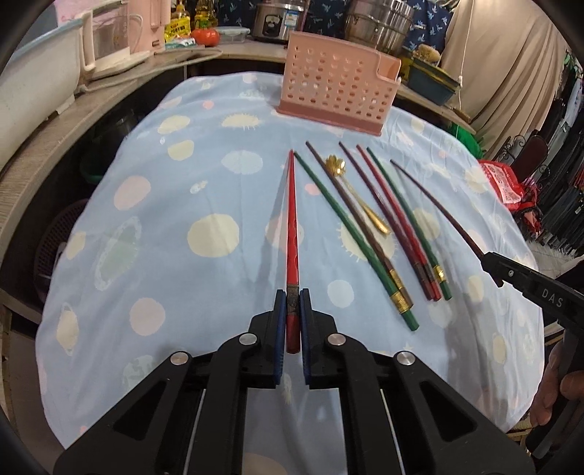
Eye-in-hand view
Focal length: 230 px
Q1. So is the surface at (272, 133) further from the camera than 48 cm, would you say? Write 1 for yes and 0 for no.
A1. 0

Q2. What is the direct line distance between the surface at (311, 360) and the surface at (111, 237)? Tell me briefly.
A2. Looks like 20.3 cm.

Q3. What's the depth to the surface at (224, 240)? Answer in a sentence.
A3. Its depth is about 18.6 cm.

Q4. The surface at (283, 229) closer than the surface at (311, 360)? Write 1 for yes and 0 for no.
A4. 0

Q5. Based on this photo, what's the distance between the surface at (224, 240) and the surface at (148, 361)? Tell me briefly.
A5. About 11.8 cm.

